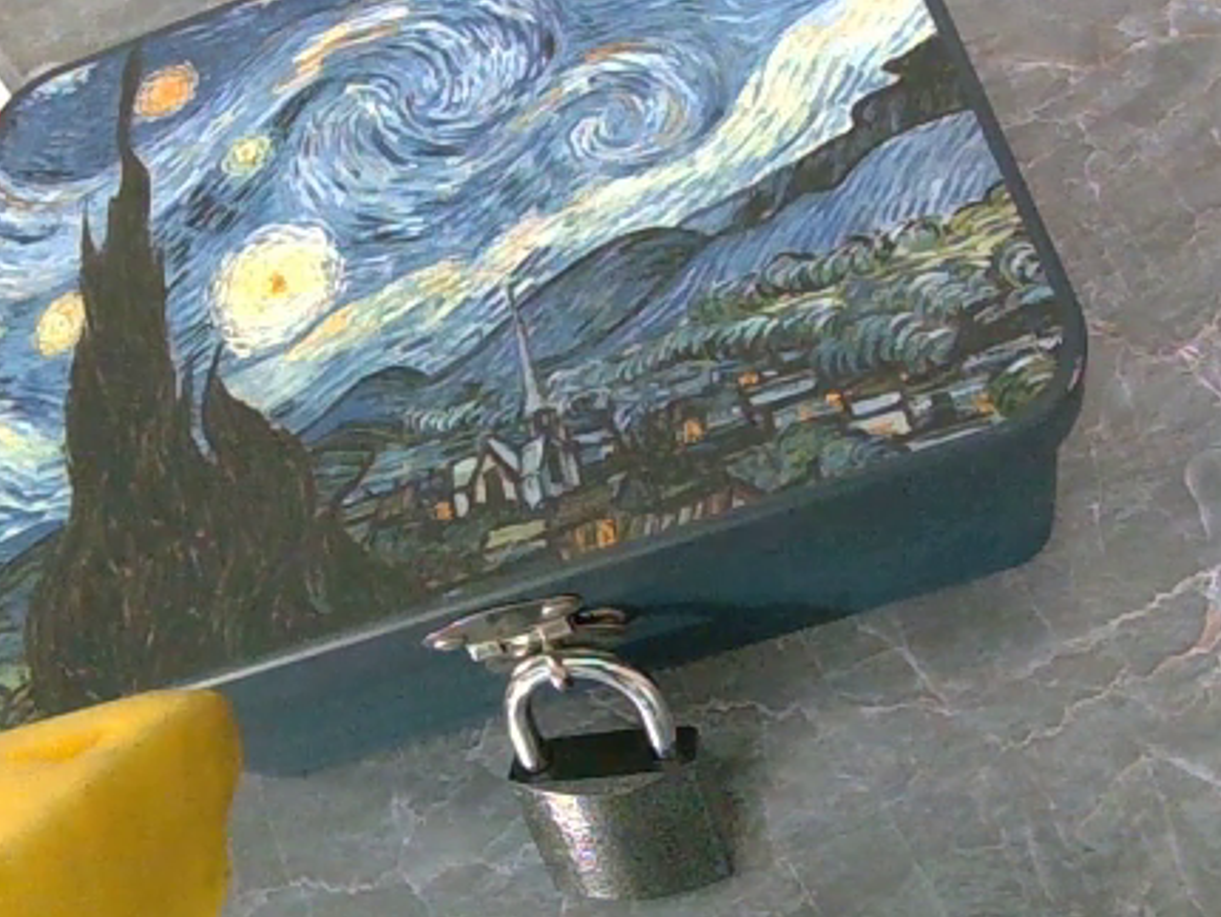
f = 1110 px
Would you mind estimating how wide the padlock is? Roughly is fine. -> Close to 3 cm.
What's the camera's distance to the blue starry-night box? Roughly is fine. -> It's about 17 cm away.
